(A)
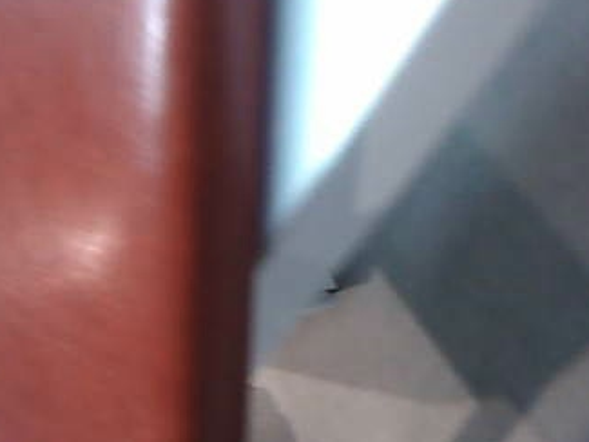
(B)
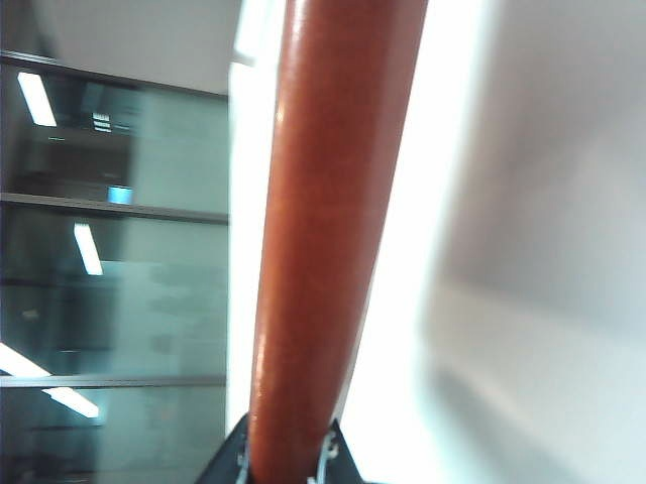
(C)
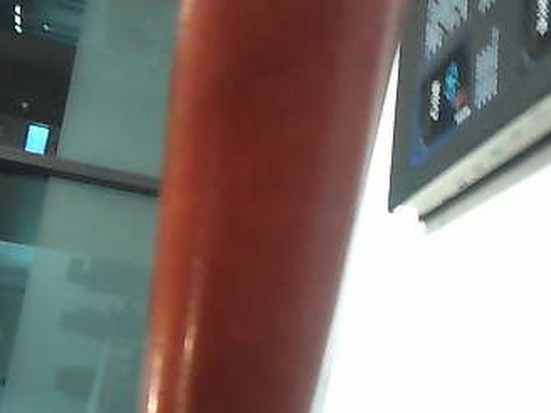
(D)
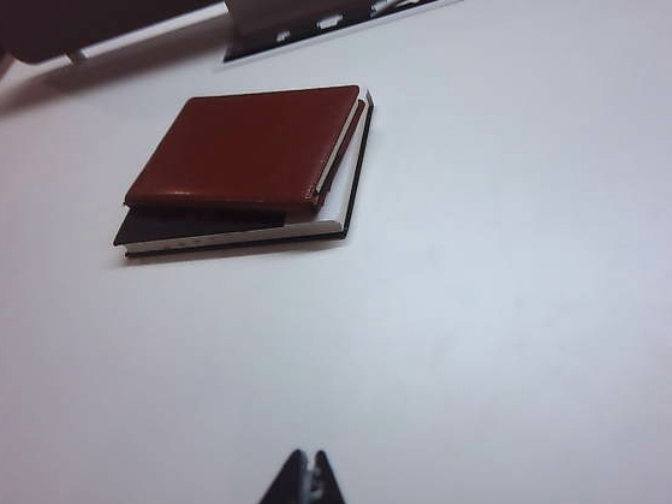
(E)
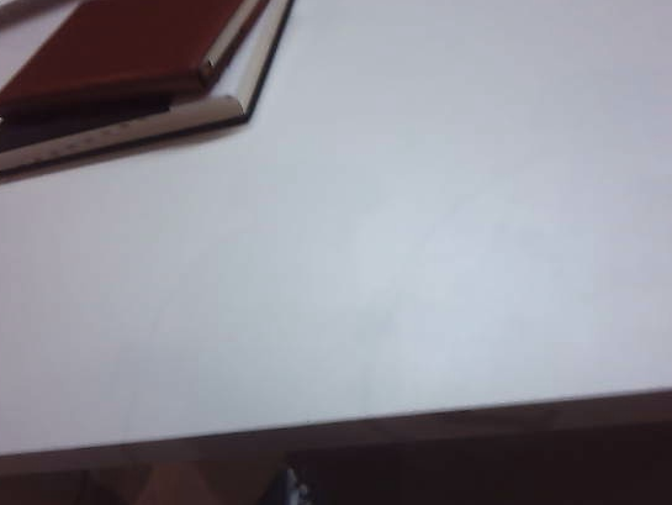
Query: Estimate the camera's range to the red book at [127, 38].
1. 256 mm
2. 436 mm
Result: 2.
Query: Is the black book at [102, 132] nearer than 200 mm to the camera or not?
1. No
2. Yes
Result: 1.
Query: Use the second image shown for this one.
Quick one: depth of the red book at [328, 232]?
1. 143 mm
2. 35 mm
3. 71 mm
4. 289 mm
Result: 3.
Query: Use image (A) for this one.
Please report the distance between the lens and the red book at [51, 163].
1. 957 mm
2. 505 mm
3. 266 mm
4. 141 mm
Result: 4.
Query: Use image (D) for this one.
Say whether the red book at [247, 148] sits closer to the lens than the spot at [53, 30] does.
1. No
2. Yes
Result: 2.
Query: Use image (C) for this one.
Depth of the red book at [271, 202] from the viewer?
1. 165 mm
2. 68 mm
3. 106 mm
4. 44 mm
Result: 2.
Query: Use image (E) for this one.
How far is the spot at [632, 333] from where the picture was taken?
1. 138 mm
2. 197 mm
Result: 2.
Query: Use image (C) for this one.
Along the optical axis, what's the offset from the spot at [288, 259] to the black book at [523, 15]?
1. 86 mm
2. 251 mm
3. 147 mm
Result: 2.
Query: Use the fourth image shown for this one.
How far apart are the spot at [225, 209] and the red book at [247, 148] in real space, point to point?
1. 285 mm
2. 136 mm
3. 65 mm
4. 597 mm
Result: 3.
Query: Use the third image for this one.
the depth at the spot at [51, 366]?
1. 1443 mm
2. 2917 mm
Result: 2.
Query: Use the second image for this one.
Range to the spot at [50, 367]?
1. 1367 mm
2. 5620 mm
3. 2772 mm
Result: 3.
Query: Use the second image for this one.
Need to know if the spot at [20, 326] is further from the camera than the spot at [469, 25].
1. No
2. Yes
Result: 2.
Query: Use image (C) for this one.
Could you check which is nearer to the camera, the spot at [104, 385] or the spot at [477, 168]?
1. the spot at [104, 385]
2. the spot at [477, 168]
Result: 2.
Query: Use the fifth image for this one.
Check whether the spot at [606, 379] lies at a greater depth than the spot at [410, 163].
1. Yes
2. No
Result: 2.
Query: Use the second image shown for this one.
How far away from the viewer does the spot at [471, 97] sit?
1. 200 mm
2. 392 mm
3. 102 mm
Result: 1.
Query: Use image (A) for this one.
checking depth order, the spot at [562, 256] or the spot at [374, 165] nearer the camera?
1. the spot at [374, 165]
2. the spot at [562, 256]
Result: 1.
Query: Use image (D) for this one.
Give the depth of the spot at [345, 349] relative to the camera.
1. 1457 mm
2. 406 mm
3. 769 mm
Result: 2.
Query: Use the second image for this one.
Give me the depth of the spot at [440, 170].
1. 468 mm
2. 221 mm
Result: 2.
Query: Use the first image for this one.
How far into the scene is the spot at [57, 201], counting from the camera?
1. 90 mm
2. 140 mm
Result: 2.
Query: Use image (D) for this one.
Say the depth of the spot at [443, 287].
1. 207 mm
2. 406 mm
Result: 2.
